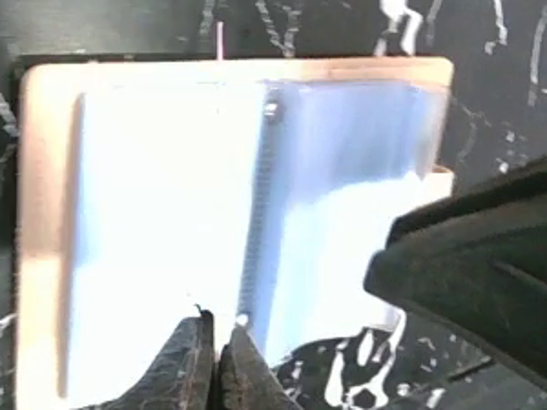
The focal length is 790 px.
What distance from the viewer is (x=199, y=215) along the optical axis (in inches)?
9.23

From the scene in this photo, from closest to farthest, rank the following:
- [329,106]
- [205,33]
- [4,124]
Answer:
1. [4,124]
2. [205,33]
3. [329,106]

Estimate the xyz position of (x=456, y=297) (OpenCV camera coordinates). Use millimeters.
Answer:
(47, 24, 208)

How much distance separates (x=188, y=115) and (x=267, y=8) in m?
0.041

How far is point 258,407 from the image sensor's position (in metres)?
0.097

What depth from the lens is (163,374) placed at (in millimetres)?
108

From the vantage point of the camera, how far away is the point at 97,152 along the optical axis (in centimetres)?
21.0

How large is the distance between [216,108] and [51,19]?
0.054 meters

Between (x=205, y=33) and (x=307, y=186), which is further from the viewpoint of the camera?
(x=307, y=186)

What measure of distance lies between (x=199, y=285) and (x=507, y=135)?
0.518 ft

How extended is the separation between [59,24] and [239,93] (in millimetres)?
57

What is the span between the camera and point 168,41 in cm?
21.5

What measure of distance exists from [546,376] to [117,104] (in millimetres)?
130

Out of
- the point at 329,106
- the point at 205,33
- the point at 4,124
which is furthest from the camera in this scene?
the point at 329,106

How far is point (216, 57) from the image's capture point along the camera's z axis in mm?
227

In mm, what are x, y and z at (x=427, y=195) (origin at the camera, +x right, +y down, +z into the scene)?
(58, -3, 303)

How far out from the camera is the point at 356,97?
10.21 inches

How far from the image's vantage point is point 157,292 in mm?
237

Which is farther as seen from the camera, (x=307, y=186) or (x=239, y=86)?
(x=307, y=186)

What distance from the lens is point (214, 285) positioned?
24.9 cm

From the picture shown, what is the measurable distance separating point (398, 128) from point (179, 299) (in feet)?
0.321

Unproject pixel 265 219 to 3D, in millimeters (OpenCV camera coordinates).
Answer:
(-3, 5, 251)
